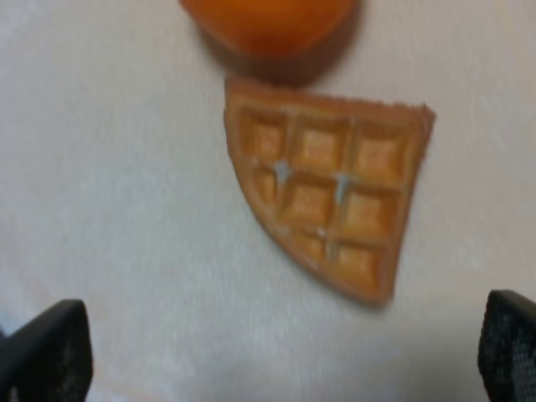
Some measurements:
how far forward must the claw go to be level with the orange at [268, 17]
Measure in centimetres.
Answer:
About 8.0 cm
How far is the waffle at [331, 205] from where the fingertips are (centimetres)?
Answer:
About 8.3 cm
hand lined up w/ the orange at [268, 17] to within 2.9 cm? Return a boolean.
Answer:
False
